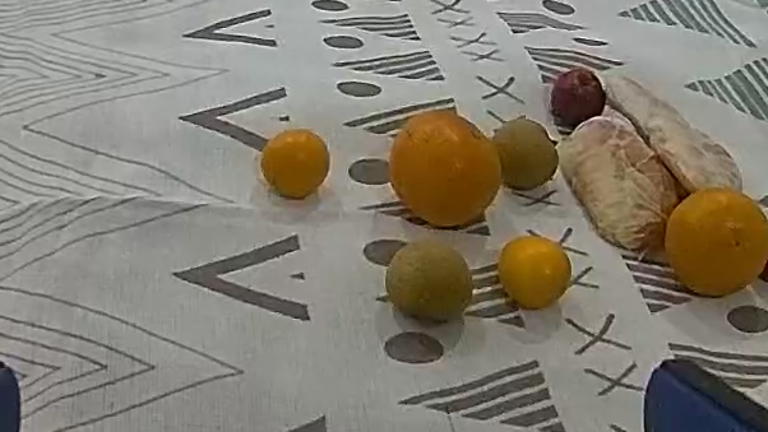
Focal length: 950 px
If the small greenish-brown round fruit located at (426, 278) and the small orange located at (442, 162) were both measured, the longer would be the small orange.
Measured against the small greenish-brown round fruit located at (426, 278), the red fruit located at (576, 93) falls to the right in the image.
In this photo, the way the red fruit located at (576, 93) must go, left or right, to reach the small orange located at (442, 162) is left.
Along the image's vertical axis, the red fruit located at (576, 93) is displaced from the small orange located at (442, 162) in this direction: up.
